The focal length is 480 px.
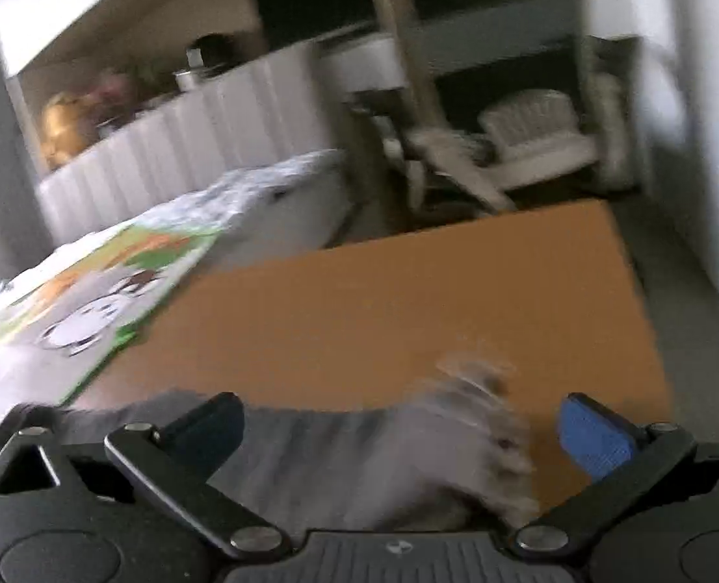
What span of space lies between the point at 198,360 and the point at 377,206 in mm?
1158

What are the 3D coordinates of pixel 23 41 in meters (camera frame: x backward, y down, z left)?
(-1.525, -1.067, 1.495)

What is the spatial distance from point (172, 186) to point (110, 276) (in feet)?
2.706

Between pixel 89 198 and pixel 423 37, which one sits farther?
pixel 89 198

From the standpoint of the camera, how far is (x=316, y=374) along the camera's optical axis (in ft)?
1.154

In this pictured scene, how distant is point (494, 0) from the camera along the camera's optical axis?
765mm

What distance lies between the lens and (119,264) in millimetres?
949

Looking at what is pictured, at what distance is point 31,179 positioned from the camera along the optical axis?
2.233m

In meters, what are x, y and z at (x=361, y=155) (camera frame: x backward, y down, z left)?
(-1.458, -0.419, -0.003)

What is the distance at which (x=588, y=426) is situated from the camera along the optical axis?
0.108 metres

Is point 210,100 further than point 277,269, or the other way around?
point 210,100

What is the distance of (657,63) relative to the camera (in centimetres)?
97.8

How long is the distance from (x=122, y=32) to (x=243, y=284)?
201.6 cm

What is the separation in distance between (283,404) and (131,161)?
155.5cm

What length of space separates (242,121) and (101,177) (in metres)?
0.682

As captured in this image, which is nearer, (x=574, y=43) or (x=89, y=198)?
(x=574, y=43)

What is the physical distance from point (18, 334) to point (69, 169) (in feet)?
4.024

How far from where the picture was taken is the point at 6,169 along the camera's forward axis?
2.151 m

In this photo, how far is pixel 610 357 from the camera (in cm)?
25.4

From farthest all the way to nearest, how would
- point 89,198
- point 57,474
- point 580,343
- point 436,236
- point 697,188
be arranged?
point 89,198 → point 697,188 → point 436,236 → point 580,343 → point 57,474

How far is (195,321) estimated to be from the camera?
0.526 meters

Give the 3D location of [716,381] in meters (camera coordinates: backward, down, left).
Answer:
(-0.748, 0.181, -0.690)

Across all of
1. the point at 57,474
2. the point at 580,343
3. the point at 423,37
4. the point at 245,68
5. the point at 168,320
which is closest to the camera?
the point at 57,474
